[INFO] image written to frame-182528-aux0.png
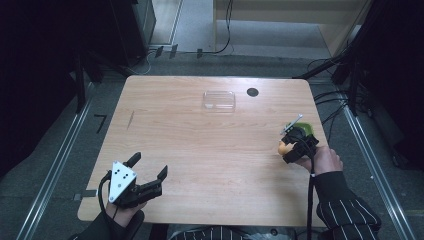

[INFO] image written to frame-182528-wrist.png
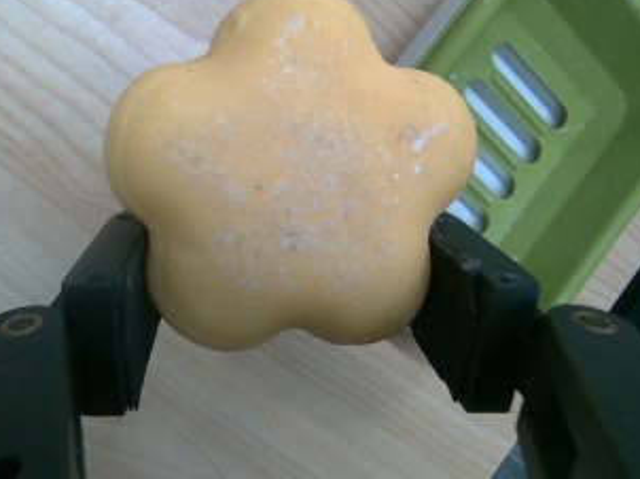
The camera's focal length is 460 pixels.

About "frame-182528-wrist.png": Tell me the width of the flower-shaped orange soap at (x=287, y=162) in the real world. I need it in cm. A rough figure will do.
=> 6 centimeters
